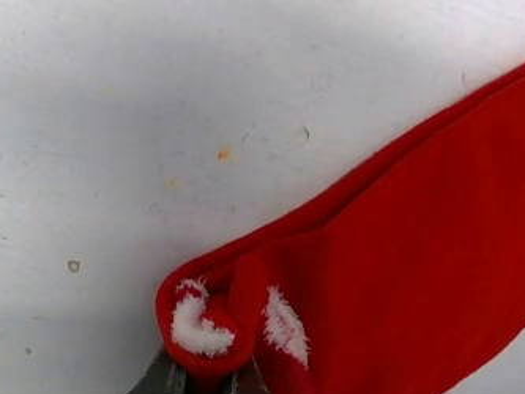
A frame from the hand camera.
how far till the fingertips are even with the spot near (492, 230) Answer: 4.5 cm
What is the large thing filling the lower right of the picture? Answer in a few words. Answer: Red cloth with white fuzzy patches
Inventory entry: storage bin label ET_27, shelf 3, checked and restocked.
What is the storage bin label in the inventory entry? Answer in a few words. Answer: ET_27
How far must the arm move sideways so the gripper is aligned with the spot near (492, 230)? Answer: 8.0 cm to the right
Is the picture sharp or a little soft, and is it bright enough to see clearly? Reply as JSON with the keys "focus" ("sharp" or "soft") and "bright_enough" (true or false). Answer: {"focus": "soft", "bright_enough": true}
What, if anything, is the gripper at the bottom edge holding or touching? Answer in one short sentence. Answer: The gripper is at the bunched end of a piece of red fabric and seems to be gripping it.
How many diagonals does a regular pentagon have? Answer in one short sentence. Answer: A regular pentagon has five diagonals.
